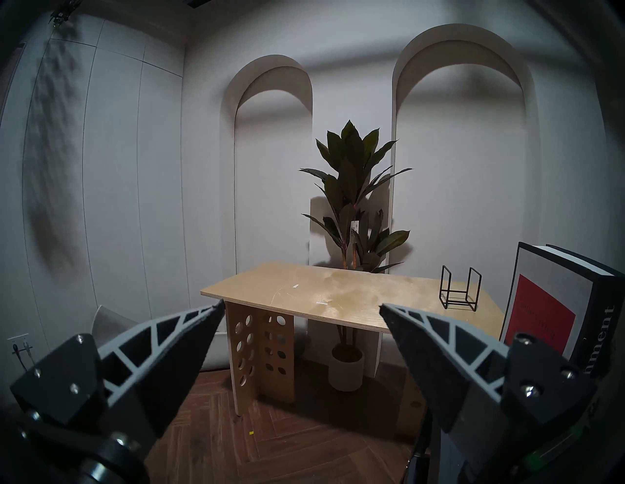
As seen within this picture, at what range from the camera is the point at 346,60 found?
1.337 m

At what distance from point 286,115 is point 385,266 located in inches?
51.75

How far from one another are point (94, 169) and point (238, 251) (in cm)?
124.0

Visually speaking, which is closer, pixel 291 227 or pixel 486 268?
pixel 486 268

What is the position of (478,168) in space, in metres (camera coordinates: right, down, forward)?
(1.007, -0.453, 1.315)

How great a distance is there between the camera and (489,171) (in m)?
1.288

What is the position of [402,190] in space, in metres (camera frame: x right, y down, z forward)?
(0.594, -0.341, 1.516)

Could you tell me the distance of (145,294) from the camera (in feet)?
5.604

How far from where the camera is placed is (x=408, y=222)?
152.6cm

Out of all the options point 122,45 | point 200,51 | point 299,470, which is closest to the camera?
point 299,470

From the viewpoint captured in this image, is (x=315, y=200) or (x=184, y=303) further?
(x=184, y=303)

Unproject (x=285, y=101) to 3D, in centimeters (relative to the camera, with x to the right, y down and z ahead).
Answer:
(-19.6, -107.9, 172.5)

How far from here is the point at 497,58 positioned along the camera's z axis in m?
1.140

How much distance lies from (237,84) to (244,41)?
0.336 m

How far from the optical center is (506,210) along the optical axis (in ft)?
4.190

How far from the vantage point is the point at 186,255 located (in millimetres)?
2064

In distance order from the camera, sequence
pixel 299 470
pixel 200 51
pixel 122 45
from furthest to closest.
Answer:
pixel 200 51 > pixel 122 45 > pixel 299 470

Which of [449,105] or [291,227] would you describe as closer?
[449,105]

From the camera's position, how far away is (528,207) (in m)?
1.193

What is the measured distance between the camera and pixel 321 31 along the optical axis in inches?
53.67

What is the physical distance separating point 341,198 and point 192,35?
206.0cm

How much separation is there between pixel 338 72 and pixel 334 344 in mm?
1785

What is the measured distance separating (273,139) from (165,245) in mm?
1224
